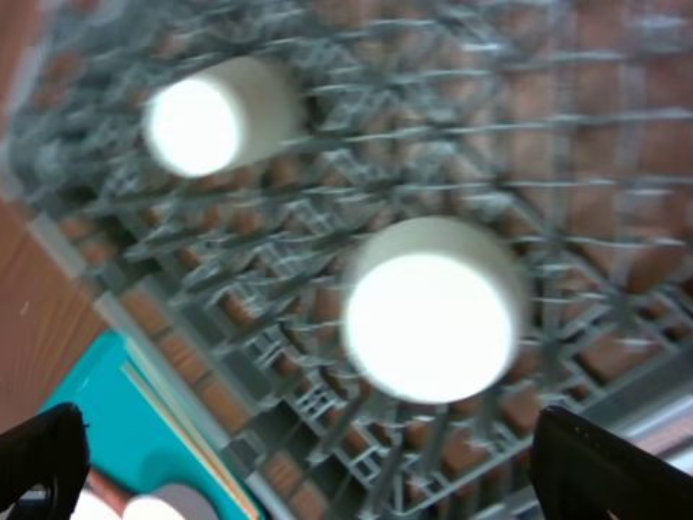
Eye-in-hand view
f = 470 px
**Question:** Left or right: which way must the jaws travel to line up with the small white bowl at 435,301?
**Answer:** right

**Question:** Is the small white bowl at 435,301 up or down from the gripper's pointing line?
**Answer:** down

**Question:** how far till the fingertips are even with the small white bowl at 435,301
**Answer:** approx. 152 millimetres

